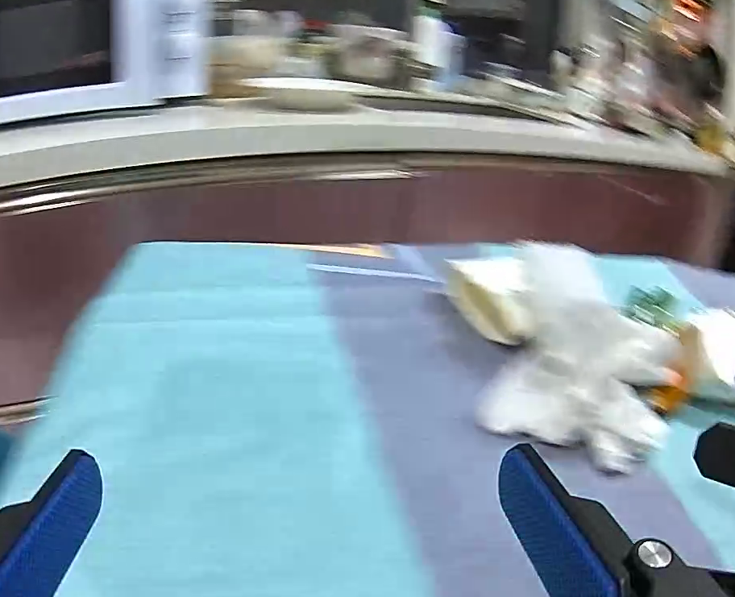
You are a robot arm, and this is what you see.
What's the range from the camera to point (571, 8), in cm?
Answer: It's roughly 157 centimetres from the lens.
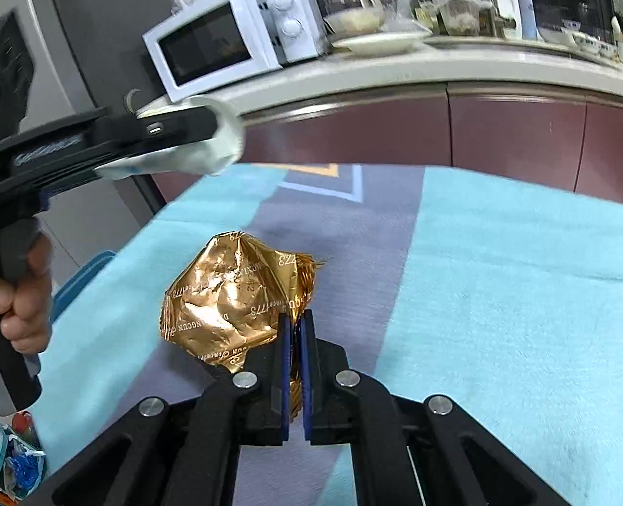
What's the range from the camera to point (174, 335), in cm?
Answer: It's roughly 13 centimetres from the lens.
